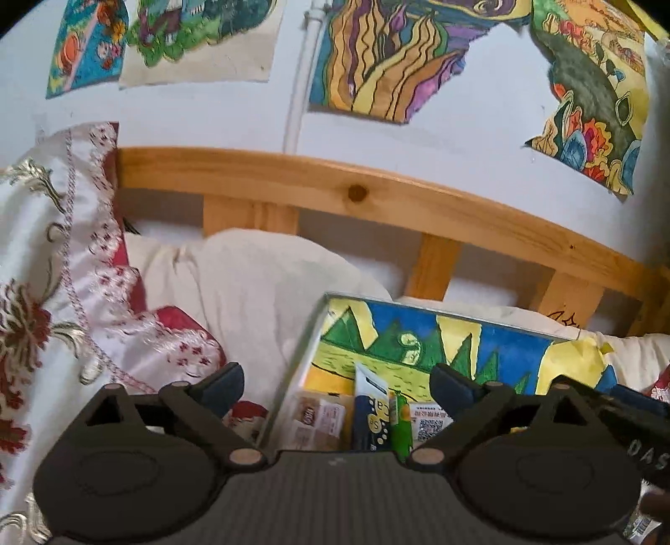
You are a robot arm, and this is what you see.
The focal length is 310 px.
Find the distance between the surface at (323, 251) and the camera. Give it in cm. 33.9
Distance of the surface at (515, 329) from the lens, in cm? 30.2
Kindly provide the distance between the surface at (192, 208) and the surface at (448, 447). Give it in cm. 37.5
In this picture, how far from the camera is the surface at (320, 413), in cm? 22.1
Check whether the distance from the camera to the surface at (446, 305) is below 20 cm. no
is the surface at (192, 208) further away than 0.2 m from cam yes
